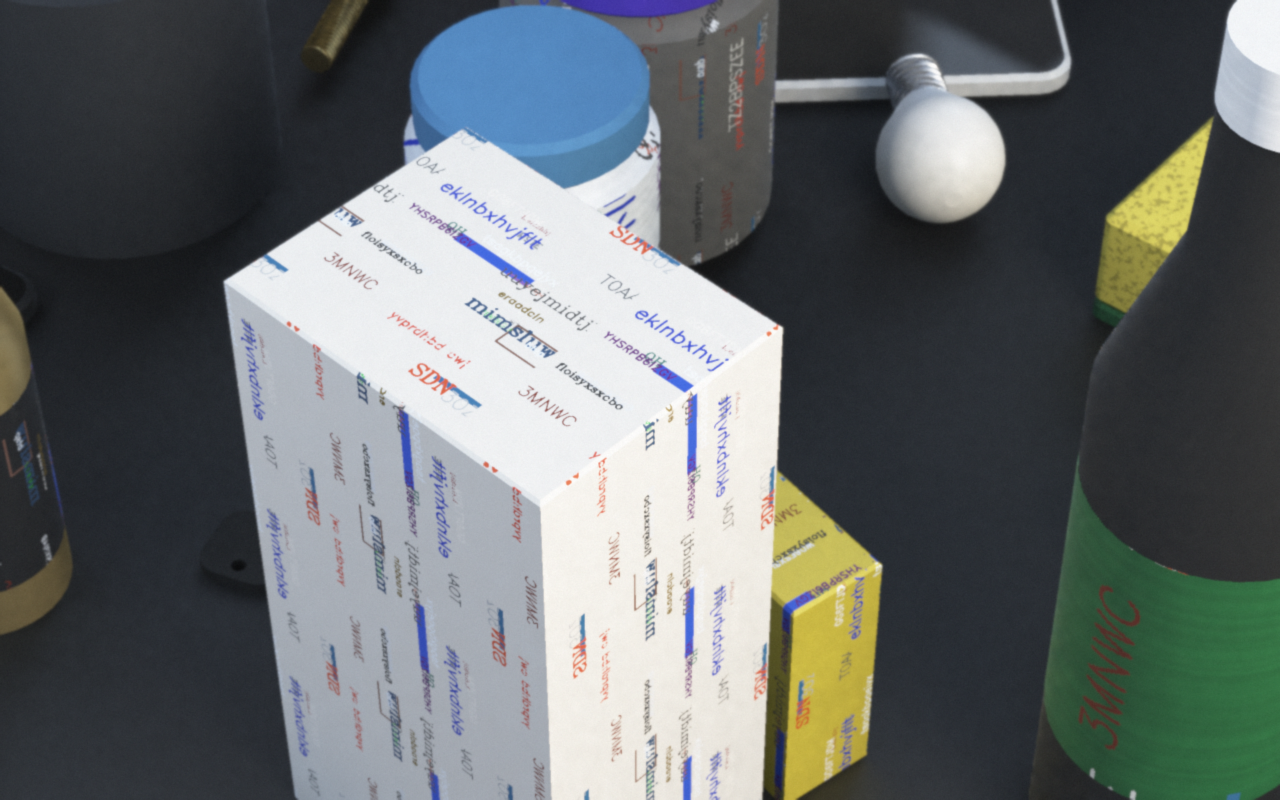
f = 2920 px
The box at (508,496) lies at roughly 21.2 inches from the camera.
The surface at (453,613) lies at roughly 22.9 inches from the camera.
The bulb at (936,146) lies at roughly 32.1 inches from the camera.
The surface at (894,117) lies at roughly 32.6 inches from the camera.
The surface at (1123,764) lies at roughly 25.1 inches from the camera.
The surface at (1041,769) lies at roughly 26.4 inches from the camera.
